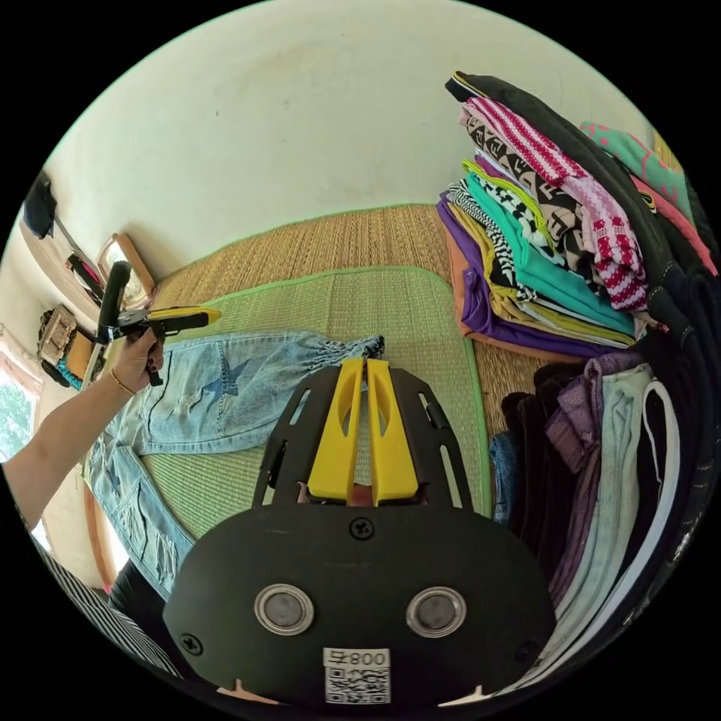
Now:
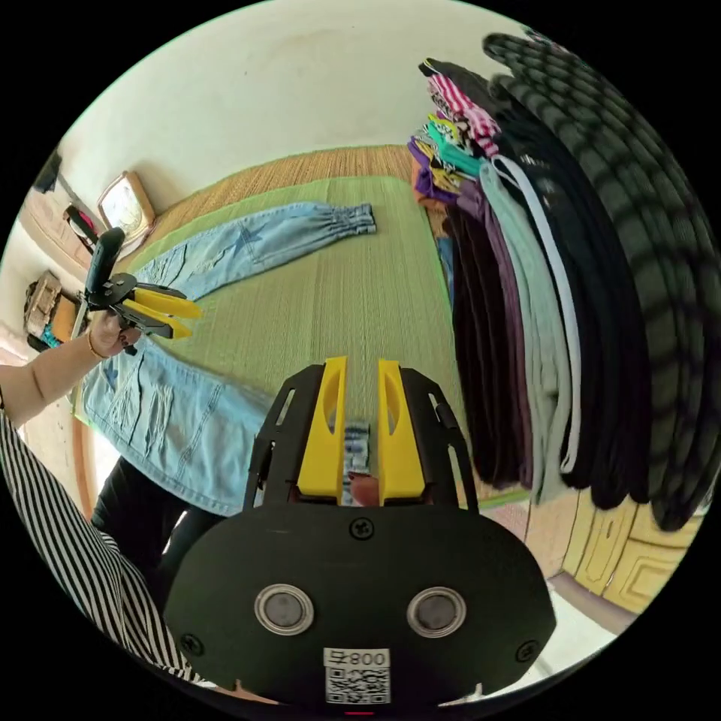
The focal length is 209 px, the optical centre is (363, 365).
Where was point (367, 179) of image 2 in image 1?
[386, 273]
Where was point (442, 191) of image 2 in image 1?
[506, 325]
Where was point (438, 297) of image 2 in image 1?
hidden
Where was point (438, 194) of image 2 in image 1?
[499, 332]
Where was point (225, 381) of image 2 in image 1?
hidden
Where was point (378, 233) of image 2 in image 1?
hidden
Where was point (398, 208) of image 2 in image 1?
[433, 341]
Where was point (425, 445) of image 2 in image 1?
on the gripper
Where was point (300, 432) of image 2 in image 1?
on the gripper
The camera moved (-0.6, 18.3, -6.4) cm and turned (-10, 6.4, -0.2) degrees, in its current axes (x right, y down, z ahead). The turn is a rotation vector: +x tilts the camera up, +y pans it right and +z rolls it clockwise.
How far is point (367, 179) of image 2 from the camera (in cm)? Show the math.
Match in image 1: (386, 273)
Lens distortion: too large to triangulate
Estimated depth ~ 30.0 cm
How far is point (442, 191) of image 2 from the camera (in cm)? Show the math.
Match in image 1: (506, 325)
Lens distortion: too large to triangulate
Estimated depth ~ 22.4 cm
